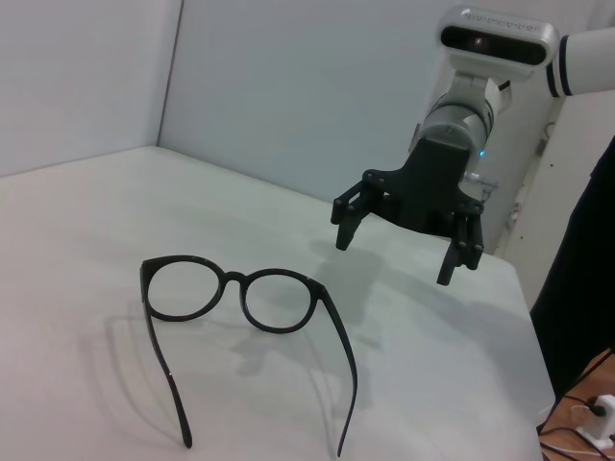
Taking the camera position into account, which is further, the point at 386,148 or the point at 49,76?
the point at 386,148

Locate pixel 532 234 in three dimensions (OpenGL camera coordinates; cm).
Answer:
(71.5, -0.6, -182.1)

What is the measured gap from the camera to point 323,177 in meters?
0.895

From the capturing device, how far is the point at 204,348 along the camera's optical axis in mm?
429

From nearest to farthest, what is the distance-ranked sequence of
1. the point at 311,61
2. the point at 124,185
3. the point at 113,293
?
1. the point at 113,293
2. the point at 124,185
3. the point at 311,61

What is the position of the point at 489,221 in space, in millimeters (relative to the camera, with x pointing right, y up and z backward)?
(609, 38, -1902)

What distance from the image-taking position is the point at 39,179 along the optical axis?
658 mm

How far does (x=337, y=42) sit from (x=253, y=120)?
17.2 cm

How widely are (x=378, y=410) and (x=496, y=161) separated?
155.2 centimetres

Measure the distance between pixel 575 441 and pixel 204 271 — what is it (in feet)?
4.147

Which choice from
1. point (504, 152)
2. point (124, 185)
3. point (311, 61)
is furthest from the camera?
point (504, 152)

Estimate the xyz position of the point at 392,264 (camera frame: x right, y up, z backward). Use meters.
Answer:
(0.110, -0.038, -0.709)

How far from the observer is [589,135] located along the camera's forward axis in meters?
1.684

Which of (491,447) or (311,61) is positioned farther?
(311,61)

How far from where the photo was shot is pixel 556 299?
3.480ft

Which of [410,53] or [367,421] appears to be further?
[410,53]

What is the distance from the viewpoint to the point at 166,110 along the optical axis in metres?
0.934

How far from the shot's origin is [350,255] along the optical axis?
699 millimetres

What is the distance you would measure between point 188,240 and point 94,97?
0.260 m

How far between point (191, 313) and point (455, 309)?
296 millimetres

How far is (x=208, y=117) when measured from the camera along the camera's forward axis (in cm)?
92.0

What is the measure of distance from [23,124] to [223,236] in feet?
0.791

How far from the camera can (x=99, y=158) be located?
786mm
